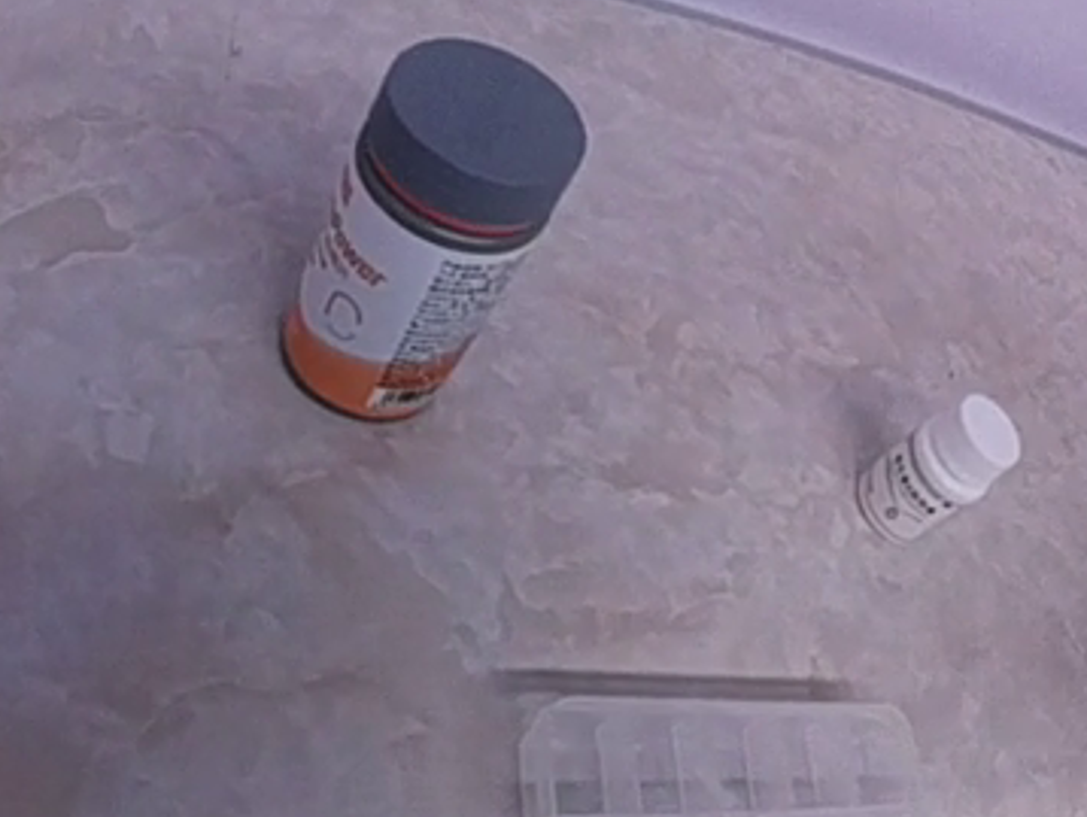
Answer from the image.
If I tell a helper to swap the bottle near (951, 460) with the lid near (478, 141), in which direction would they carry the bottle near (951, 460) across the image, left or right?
left
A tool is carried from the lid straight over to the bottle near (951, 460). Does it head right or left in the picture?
right
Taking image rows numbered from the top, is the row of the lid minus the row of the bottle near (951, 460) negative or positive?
negative
